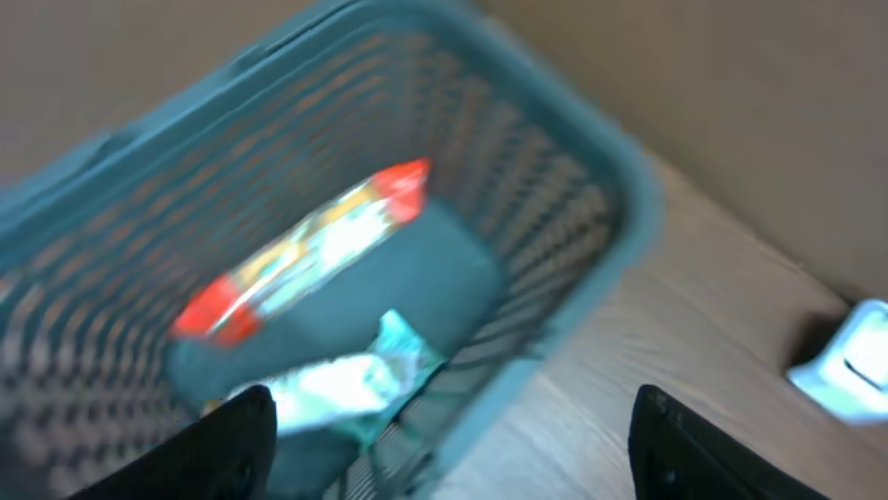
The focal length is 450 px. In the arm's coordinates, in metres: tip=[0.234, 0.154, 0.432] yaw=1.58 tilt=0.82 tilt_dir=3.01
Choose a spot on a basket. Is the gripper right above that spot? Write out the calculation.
Basket: at (609, 181)
Going straight down, the gripper lands at: (382, 415)
Gap right in the picture ~ 0.153 m
Gap up in the picture ~ 0.167 m
Picture right, in the arm's axes = (cos(yaw), sin(yaw)) = (cos(1.58), sin(1.58)) = (-0.009, 1.000)
Picture up, in the arm's axes = (-sin(yaw), cos(yaw)) = (-1.000, -0.009)
Move = gap right * picture right + gap up * picture up = 0.153 * (-0.009, 1.000) + 0.167 * (-1.000, -0.009) = (-0.168, 0.151) m
New position = tip + move = (0.234, 0.154) + (-0.168, 0.151) = (0.066, 0.305) m
Distance to move = sqrt((-0.168)**2 + 0.151**2) = 0.226 m
Lined up (within 0.02 m)? 0.226 >= 0.02, so no
